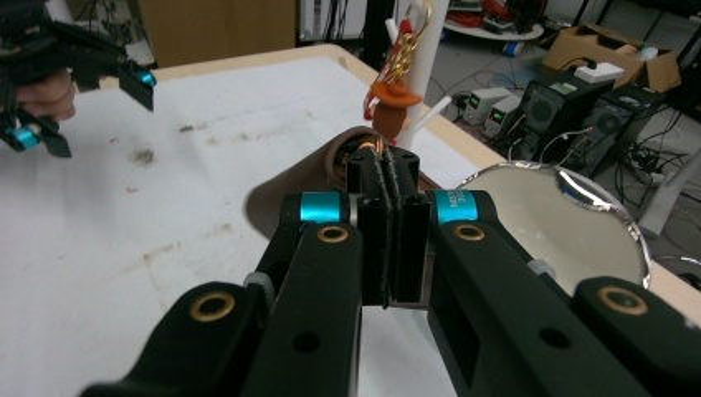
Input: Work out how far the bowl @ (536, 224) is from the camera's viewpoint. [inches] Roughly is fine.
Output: 11
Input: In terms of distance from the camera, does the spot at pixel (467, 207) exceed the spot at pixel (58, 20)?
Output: No
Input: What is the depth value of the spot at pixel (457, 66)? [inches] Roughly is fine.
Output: 95
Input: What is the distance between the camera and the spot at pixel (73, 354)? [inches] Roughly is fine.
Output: 9
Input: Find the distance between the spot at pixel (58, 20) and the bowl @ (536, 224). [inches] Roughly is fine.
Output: 18
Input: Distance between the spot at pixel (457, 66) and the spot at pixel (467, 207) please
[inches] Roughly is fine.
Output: 101
